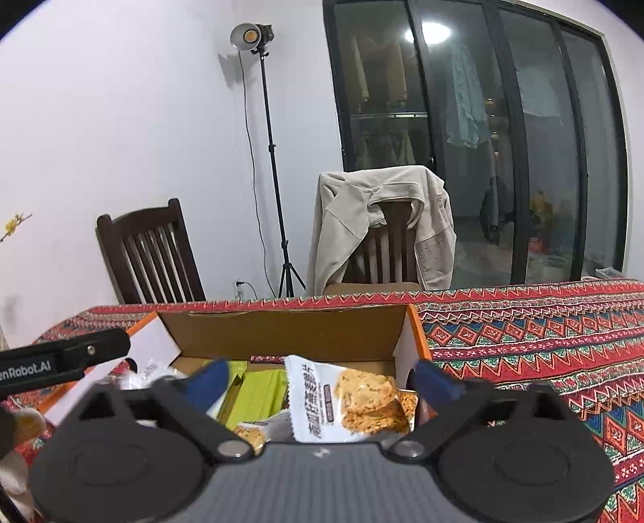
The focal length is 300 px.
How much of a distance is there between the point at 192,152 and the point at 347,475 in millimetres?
1355

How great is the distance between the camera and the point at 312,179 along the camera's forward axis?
5.391 ft

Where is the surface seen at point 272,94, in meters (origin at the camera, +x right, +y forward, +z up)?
(-0.288, 1.441, 1.132)

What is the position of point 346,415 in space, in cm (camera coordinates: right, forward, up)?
(1.3, 14.9, -6.6)

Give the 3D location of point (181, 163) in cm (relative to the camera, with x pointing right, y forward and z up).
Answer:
(-57.2, 104.4, 51.5)

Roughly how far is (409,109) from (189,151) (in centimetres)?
136.5

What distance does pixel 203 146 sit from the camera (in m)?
1.176

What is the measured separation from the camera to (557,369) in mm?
249

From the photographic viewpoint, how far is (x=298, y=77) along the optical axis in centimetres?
143.2

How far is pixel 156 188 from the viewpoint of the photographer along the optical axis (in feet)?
2.989

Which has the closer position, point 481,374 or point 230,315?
point 481,374

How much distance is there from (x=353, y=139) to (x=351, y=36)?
2.548 ft

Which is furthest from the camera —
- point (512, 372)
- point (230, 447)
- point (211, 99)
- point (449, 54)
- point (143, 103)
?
point (449, 54)

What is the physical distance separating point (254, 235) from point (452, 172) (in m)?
1.383

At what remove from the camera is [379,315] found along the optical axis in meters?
0.311

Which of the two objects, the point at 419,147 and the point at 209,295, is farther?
the point at 419,147

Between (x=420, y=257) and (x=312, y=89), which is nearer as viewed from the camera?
(x=420, y=257)

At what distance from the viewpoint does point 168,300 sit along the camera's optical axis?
3.048 feet

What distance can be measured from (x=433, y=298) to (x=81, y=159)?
942 mm

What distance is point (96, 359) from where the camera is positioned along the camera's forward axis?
0.131 meters

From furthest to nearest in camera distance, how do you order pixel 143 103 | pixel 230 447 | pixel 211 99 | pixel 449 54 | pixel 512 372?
pixel 449 54
pixel 211 99
pixel 143 103
pixel 512 372
pixel 230 447

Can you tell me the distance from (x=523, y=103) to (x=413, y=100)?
804 mm

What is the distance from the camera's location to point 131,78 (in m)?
0.683
